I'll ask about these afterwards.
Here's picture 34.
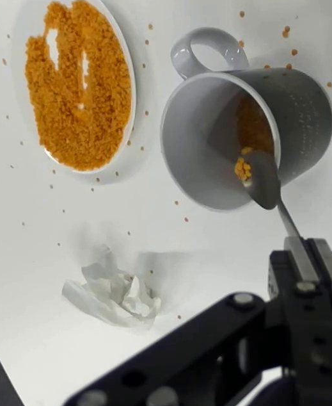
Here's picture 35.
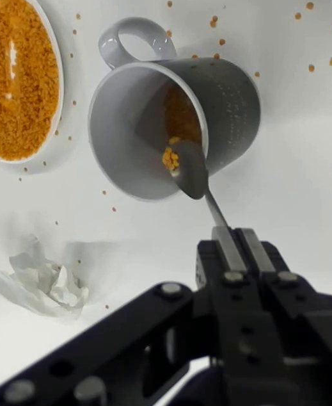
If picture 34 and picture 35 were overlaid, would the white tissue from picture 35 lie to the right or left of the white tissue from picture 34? left
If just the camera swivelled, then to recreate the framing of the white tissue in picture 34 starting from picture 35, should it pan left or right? left
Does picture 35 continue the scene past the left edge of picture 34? no
